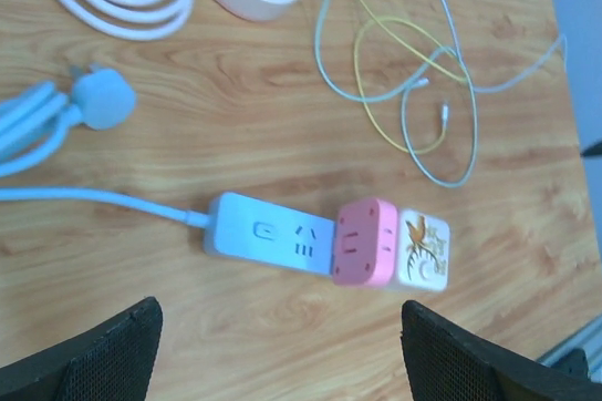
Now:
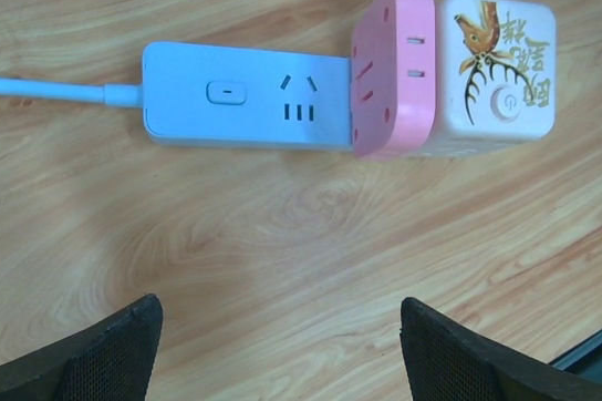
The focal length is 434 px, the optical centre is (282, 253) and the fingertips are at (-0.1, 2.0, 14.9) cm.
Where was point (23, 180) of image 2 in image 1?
[112, 263]
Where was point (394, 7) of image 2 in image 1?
[378, 211]
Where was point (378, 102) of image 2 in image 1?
[360, 257]
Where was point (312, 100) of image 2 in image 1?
[312, 243]
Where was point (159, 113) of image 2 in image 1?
[224, 238]
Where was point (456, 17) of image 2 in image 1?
[406, 221]
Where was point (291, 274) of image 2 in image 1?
[275, 355]
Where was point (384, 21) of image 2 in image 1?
[370, 215]
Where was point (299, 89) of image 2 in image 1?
[305, 235]
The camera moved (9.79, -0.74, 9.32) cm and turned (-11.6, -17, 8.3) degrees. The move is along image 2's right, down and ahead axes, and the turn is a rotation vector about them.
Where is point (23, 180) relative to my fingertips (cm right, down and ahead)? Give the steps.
In image 1: (112, 263)
Lens distortion: small
Corrected for the turn = (112, 263) rotated by (11.6, 17, -8.3) degrees = (244, 190)
Parallax in x = 244 − 23 = 221 px
Pixels from centre = 244 − 282 = -38 px
Depth = (focal length × move right − pixels from centre × move ahead) / parallax = (434 × 9.79 − (-38) × 9.32) / 221 = (4248.86 − (-354.16)) / 221 = 4603.02 / 221 = 20.8 cm
Right of the camera ≈ -12.6 cm
Down from the camera ≈ -3.6 cm
Offset = (right, down, depth) − fingertips = (-12.6, -3.6, 20.8) − (-0.1, 2.0, 14.9) = (-12.5, -5.6, 5.9) cm
Between the fingers? no
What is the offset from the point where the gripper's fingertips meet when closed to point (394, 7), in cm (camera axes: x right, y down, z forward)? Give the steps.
In image 1: (378, 211)
Lens distortion: small
Corrected for the turn = (378, 211) rotated by (11.6, 17, -8.3) degrees = (520, 81)
Parallax in x = 520 − 394 = 126 px
Pixels from centre = 520 − 282 = 238 px
Depth = (focal length × move right − pixels from centre × move ahead) / parallax = (434 × 9.79 − 238 × 9.32) / 126 = (4248.86 − 2218.16) / 126 = 2030.7 / 126 = 16.1 cm
Right of the camera ≈ 4.2 cm
Down from the camera ≈ -9.3 cm
Offset = (right, down, depth) − fingertips = (4.2, -9.3, 16.1) − (-0.1, 2.0, 14.9) = (4.3, -11.3, 1.2) cm
Between the fingers? no
